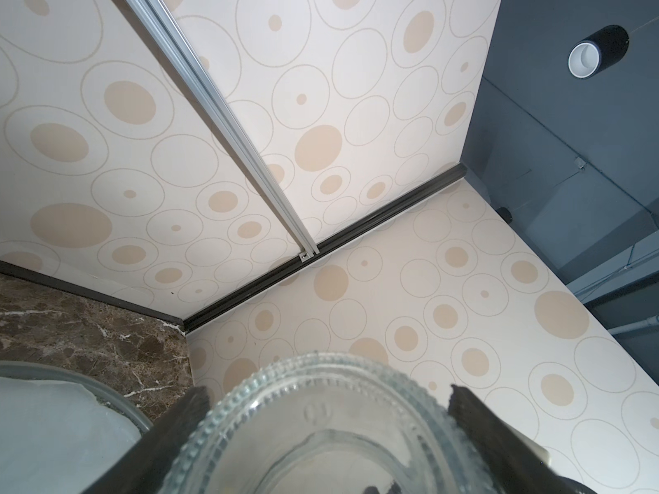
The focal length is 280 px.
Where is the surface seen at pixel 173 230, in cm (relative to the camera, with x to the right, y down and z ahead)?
(-32.8, -3.2, 57.6)

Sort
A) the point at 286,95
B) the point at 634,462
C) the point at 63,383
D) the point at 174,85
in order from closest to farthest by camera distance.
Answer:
the point at 63,383 < the point at 174,85 < the point at 286,95 < the point at 634,462

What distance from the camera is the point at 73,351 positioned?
472 mm

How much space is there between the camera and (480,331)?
26.47 inches

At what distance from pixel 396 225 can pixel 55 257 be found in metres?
0.794

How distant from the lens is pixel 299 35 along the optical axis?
0.404 meters

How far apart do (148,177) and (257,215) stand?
0.230 meters

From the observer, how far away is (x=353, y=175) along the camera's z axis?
68.4 cm

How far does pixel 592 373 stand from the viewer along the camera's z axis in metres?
0.592

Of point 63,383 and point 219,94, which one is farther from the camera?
point 219,94

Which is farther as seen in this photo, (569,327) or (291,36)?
(569,327)

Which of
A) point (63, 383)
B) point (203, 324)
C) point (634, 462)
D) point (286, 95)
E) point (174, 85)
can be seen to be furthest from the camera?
point (203, 324)

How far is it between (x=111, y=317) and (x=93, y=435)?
0.474 metres

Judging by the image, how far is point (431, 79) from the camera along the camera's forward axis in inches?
22.20

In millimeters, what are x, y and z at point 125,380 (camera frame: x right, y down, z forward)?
(-400, 246, 535)

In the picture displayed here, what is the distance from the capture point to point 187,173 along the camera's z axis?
49.6cm

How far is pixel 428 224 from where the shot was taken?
82.4cm

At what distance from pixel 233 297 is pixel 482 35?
847mm

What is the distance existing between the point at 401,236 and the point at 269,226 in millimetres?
390

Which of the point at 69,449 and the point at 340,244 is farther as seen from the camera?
the point at 340,244

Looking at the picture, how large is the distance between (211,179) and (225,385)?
533mm

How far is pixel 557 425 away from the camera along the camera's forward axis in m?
0.569

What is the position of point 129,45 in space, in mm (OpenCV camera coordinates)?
(-245, -231, 335)
